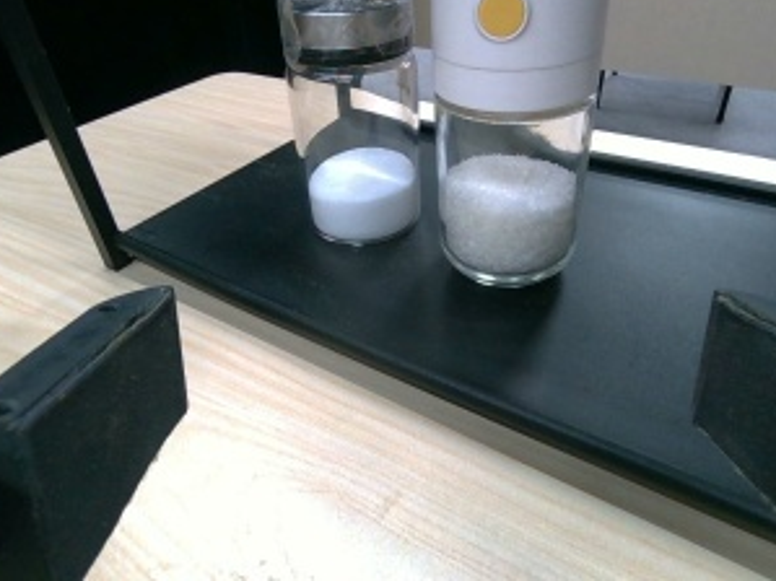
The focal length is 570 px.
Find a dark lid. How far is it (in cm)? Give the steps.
Pixel: (356, 32)
Endpoints: (283, 32), (412, 18)
Size in the image = √((412 - 283)² + (32 - 18)²) = 130 px
True size ≈ 5.3 cm
Distance from the camera = focal length · true size / size in the image = 570 · 5.3 / 130 = 23.2 cm
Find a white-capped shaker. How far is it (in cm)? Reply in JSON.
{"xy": [512, 128], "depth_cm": 19.3}
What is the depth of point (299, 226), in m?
0.294
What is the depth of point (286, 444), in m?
0.197
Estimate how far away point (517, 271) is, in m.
0.231
